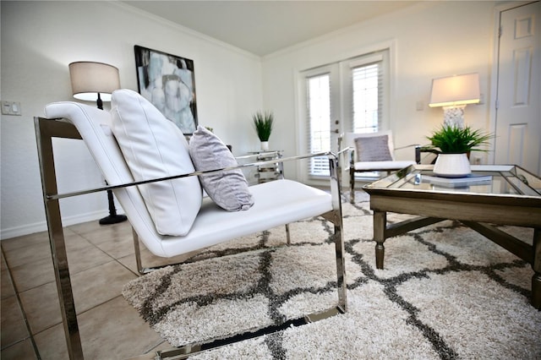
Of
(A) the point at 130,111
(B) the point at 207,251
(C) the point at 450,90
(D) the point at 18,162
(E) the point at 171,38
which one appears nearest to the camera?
(A) the point at 130,111

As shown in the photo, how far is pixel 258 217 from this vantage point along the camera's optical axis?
2.67 ft

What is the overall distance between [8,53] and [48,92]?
13.8 inches

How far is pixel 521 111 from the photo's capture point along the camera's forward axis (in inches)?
100

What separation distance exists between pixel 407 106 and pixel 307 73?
5.38 feet

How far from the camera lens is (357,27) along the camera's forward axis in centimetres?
340

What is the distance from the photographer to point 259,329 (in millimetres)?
801

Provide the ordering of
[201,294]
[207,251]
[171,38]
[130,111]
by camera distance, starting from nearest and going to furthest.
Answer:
[130,111] < [201,294] < [207,251] < [171,38]

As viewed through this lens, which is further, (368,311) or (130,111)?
(368,311)

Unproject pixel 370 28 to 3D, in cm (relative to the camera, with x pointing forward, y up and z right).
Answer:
(332, 200, 132)

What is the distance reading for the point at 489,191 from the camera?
38.4 inches

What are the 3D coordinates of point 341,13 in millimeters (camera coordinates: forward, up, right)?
(3123, 2067, 884)

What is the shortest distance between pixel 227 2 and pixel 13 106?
2240 mm

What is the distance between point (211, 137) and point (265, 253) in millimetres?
751

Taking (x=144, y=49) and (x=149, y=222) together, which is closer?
(x=149, y=222)

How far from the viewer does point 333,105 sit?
383 centimetres

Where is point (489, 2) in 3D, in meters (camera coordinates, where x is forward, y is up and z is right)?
(2.59, 1.82, 2.26)

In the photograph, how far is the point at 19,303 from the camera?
3.58 feet

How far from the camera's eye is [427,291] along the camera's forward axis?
3.16 ft

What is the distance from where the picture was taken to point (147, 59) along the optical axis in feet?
9.39

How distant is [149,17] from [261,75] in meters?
2.01

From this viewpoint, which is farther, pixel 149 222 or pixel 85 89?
pixel 85 89

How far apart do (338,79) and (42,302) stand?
152 inches
